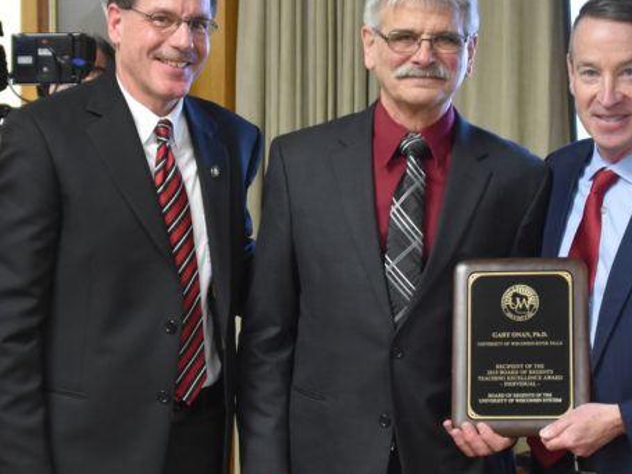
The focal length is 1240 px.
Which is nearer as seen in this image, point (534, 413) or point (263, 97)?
point (534, 413)

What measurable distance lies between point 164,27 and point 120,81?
0.14 m

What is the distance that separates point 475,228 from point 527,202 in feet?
0.43

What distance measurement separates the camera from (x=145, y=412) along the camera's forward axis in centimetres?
227

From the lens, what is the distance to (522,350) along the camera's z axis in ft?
6.72

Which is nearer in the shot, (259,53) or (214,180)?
(214,180)

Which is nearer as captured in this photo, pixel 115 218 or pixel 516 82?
pixel 115 218

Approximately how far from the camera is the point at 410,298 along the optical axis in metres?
2.15

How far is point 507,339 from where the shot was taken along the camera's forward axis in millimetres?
2054

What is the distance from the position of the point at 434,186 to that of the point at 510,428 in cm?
46

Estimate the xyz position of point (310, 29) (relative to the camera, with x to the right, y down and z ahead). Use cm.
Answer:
(-2, -64, 383)

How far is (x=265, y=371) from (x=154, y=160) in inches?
17.6

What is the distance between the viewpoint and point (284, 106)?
3.85 meters

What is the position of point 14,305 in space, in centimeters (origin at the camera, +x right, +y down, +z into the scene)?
(-52, 12, 221)

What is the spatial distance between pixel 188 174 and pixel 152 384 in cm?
41

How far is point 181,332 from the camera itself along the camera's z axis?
2.29 meters

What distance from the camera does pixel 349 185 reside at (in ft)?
7.20

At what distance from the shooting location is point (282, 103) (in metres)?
3.85

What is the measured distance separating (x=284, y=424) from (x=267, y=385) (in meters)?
0.08

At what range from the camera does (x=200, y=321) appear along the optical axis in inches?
92.1

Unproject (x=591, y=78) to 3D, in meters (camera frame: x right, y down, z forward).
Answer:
(0.47, -0.27, 2.09)
